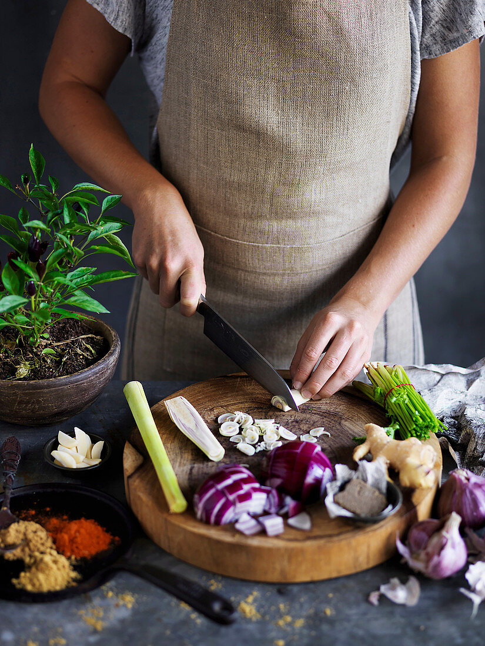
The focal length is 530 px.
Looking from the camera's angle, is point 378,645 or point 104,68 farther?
point 104,68

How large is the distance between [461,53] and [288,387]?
0.87 metres

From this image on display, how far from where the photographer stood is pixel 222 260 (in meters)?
1.33

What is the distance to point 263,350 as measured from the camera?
1.42 metres

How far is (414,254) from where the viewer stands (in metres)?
1.25

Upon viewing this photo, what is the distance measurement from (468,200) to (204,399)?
4.96 ft

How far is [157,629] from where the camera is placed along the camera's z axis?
67 cm

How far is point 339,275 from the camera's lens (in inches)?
54.0

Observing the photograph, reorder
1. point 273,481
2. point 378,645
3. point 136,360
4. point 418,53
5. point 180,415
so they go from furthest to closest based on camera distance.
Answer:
point 136,360, point 418,53, point 180,415, point 273,481, point 378,645

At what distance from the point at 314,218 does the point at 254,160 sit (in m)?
0.20

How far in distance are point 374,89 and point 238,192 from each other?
37 cm

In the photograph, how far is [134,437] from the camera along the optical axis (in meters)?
0.96

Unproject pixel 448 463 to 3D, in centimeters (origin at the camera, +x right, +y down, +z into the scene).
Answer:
(39, 27, 100)

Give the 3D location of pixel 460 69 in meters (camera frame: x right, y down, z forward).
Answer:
(0.51, -0.59, 1.25)

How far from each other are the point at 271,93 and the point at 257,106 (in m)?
0.04

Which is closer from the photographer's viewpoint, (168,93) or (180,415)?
(180,415)

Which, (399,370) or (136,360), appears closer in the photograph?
(399,370)

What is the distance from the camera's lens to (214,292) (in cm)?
138

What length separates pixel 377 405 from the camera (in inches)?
42.4

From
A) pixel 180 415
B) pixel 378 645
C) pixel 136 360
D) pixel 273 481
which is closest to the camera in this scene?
pixel 378 645

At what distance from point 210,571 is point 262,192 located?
803 mm

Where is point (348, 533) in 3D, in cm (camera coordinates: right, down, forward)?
(15, 30, 75)

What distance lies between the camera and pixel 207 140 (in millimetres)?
1213
